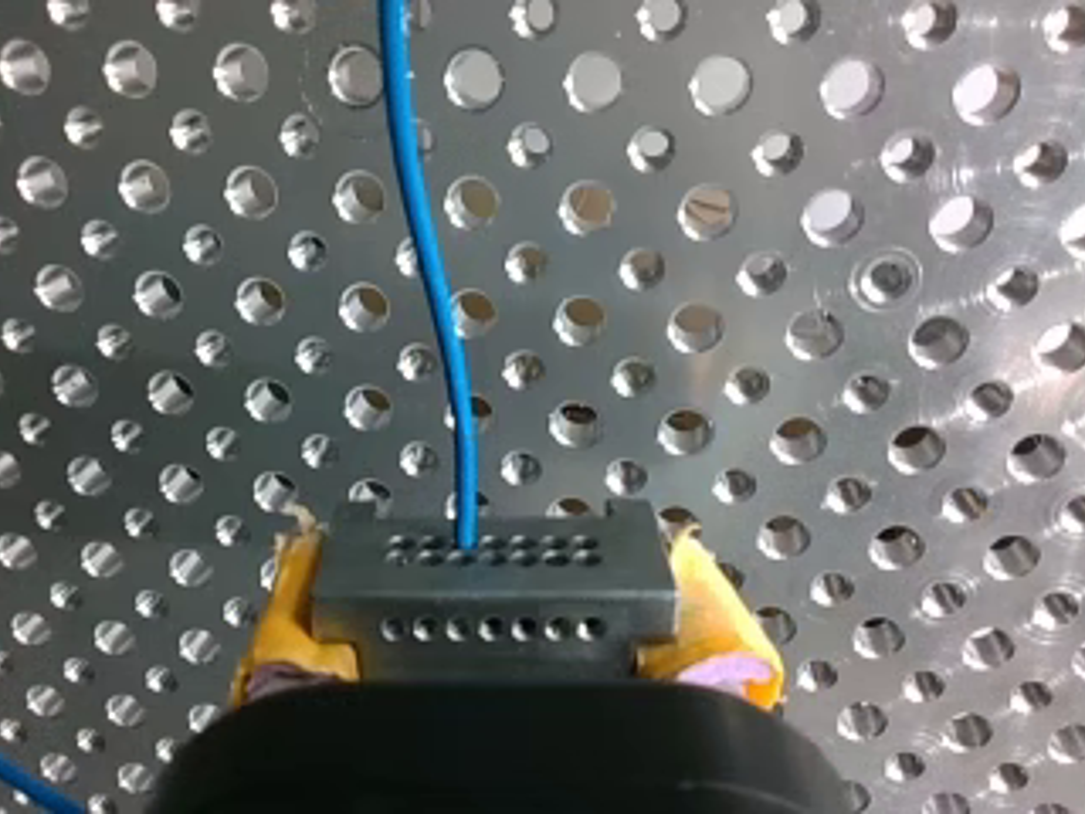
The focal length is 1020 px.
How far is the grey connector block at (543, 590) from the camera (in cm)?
11.9
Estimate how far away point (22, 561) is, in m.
0.227
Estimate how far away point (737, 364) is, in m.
0.182
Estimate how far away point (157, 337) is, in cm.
19.8
